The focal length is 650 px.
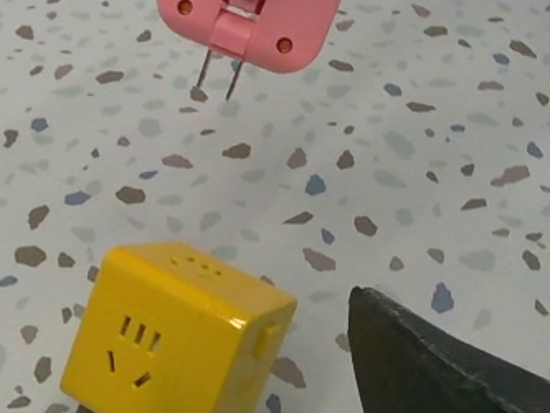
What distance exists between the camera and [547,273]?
0.363 m

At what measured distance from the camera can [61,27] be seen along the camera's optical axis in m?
0.519

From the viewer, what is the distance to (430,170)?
417 mm

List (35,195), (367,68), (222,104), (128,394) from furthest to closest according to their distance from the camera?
(367,68), (222,104), (35,195), (128,394)

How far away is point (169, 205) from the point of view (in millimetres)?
382

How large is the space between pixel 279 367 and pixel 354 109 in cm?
21.3

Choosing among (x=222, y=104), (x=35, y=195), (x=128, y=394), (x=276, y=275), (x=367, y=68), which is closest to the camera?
(x=128, y=394)

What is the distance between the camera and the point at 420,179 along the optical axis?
412mm

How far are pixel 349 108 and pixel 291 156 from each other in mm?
68

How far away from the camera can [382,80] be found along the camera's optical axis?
48.7cm

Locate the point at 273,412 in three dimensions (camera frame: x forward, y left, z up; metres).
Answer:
(0.294, 0.001, -0.093)

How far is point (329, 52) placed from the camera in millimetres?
510

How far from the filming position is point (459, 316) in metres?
0.339

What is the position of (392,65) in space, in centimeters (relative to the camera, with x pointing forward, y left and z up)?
(50.1, -8.8, 10.8)

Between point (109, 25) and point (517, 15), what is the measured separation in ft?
1.128

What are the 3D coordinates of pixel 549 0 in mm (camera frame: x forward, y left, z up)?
(585, -238, 180)

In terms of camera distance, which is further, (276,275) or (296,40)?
(276,275)

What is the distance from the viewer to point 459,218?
38.9 cm

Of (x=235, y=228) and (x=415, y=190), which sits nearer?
(x=235, y=228)

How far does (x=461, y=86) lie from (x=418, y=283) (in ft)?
0.634

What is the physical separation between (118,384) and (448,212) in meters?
0.239

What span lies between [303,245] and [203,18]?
16.6 centimetres

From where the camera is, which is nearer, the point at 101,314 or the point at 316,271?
the point at 101,314
